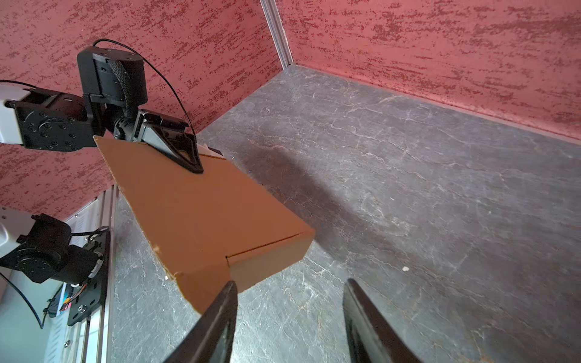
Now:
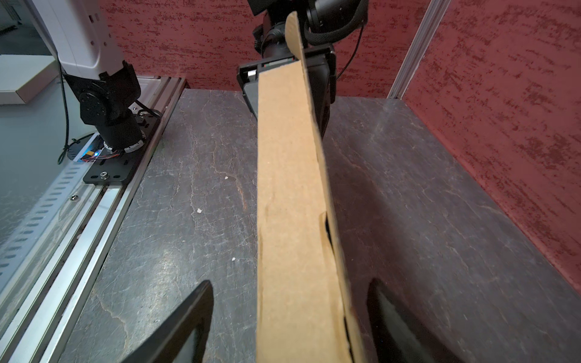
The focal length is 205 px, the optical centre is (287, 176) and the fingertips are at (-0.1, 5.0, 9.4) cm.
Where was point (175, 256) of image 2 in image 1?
[162, 325]
